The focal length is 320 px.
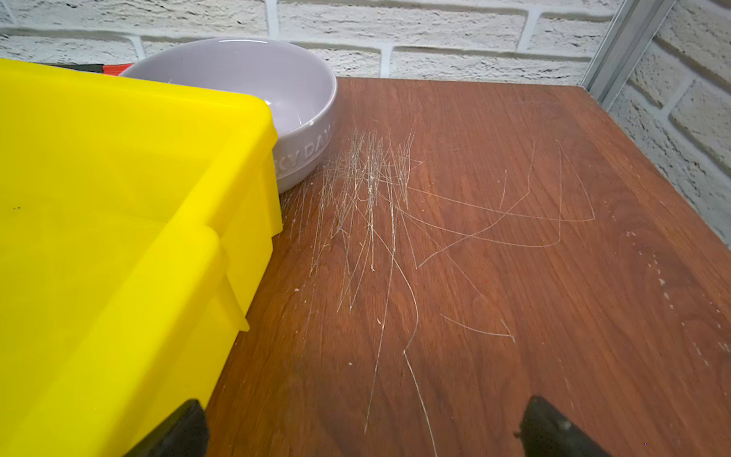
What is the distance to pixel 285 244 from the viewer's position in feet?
0.75

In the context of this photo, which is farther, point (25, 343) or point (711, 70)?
point (711, 70)

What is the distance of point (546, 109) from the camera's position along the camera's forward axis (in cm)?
36.8

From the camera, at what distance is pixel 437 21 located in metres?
0.40

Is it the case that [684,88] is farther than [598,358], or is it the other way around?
[684,88]

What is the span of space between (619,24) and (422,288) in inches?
16.28

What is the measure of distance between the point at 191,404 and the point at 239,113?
12.2cm

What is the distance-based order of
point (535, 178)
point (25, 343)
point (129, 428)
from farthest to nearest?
point (535, 178), point (25, 343), point (129, 428)

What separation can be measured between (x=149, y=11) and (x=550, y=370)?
1.705 feet

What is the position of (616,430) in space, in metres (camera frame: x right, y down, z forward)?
(0.129, 0.097, 0.164)

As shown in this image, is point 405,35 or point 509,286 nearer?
point 509,286

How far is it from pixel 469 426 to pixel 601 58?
1.509 feet

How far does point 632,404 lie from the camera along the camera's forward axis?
0.567 ft

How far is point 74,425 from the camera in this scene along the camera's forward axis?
69mm

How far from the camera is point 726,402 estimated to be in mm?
177

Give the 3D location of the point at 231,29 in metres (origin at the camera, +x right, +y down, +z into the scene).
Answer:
(-0.165, -0.229, 0.396)

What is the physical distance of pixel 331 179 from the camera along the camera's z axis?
27.4cm

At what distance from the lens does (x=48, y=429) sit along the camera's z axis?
6.8cm

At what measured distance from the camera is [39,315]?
0.18 m

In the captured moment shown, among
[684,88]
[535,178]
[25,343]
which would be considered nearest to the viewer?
[25,343]

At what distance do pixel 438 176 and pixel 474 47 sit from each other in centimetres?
23.0

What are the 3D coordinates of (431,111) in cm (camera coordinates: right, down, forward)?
(7.1, -12.0, 35.2)

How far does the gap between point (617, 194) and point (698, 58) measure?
180 millimetres
